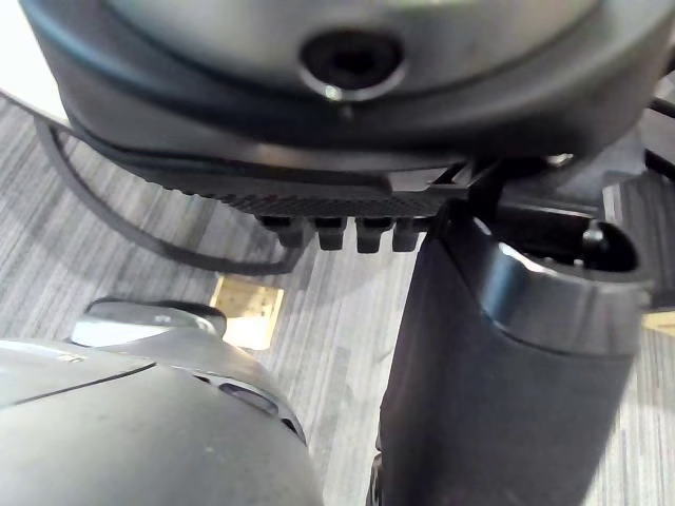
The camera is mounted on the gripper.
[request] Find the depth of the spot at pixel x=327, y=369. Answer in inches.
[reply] 25.4
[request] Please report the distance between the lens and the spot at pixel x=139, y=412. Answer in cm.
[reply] 11.0
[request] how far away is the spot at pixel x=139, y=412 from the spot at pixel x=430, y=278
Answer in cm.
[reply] 11.3
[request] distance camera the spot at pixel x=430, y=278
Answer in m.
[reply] 0.062
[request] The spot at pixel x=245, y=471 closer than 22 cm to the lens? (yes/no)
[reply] Yes
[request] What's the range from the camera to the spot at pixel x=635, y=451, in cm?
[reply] 86.5
